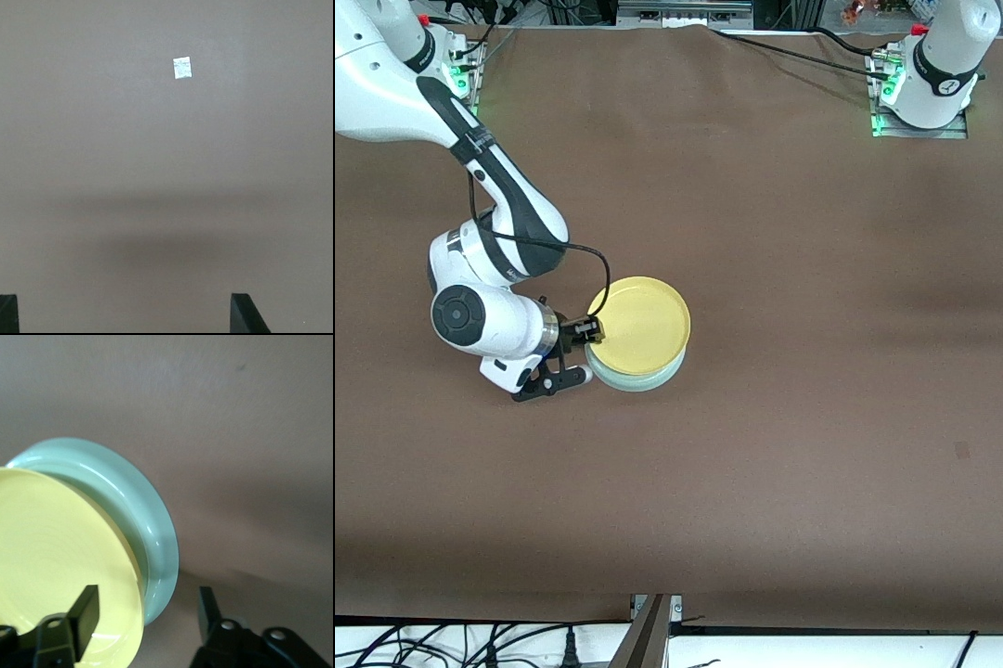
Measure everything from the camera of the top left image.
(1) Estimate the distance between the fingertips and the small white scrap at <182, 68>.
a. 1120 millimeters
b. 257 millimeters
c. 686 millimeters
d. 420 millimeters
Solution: d
